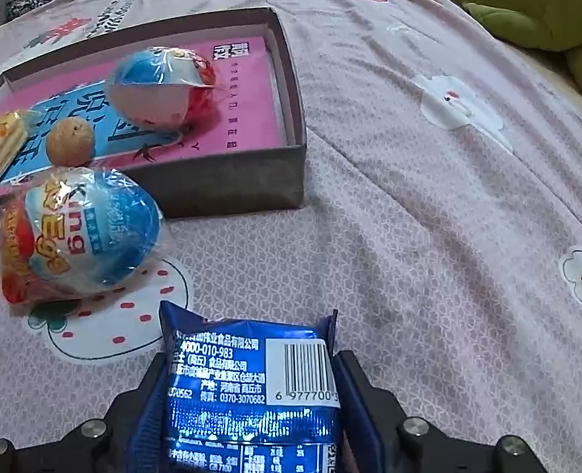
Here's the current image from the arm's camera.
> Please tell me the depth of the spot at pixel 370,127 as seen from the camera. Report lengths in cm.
around 20.2 centimetres
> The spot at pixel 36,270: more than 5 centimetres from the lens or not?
yes
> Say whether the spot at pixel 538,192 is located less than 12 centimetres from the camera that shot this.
no
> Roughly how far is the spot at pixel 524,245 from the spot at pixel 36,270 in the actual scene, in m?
around 0.209 metres
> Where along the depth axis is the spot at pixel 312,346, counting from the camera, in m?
around 0.103 metres
